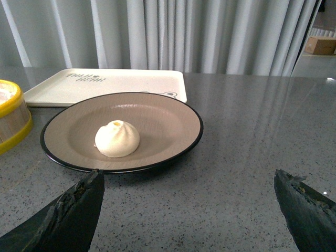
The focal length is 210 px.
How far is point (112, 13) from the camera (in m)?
0.634
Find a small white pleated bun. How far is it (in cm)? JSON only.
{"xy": [117, 140], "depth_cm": 26.0}
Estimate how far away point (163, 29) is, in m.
0.636
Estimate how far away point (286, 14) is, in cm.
61.7
